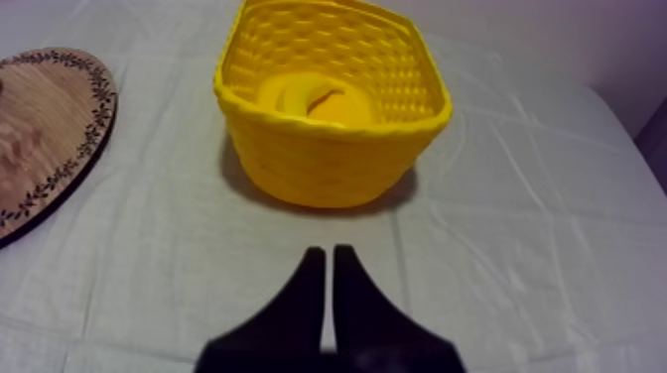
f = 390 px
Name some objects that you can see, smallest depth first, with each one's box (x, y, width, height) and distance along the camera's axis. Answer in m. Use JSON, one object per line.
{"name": "yellow plastic basket", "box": [214, 0, 239, 207], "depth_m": 0.265}
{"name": "round wooden board", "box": [0, 49, 117, 199], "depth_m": 0.325}
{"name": "yellow banana", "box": [276, 72, 65, 44], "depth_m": 0.422}

